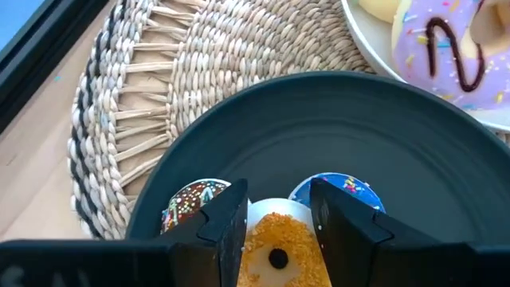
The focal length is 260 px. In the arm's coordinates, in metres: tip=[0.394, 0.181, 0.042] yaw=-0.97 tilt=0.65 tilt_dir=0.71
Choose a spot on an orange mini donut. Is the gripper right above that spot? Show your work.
Orange mini donut: pixel (274, 237)
Where the gripper would land: (281, 196)
Error right in the picture: about -0.003 m
Error up in the picture: about -0.019 m
Picture right, in the arm's axes = (cos(yaw), sin(yaw)) = (cos(-0.97), sin(-0.97)) = (0.565, -0.825)
Picture up, in the arm's axes = (-sin(yaw), cos(yaw)) = (0.825, 0.565)
Move = error right * picture right + error up * picture up = -0.003 * (0.565, -0.825) + (-0.019) * (0.825, 0.565) = (-0.017, -0.008) m
Target = tip + move = (0.394, 0.181) + (-0.017, -0.008) = (0.377, 0.173) m
Distance to move = sqrt((-0.017)^2 + (-0.008)^2) = 0.019 m
Lined up (within 0.02 m)? 0.019 < 0.02, so yes
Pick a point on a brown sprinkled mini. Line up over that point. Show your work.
Brown sprinkled mini: pixel (190, 204)
Where the gripper would land: (281, 196)
Error right in the picture: about -0.045 m
Error up in the picture: about -0.003 m
Picture right, in the arm's axes = (cos(yaw), sin(yaw)) = (cos(-0.97), sin(-0.97)) = (0.565, -0.825)
Picture up, in the arm's axes = (-sin(yaw), cos(yaw)) = (0.825, 0.565)
Move = error right * picture right + error up * picture up = -0.045 * (0.565, -0.825) + (-0.003) * (0.825, 0.565) = (-0.028, 0.035) m
Target = tip + move = (0.394, 0.181) + (-0.028, 0.035) = (0.366, 0.216) m
Distance to move = sqrt((-0.028)^2 + 0.035^2) = 0.045 m
Lined up before the move (within 0.02 m)? 0.045 >= 0.02, so no
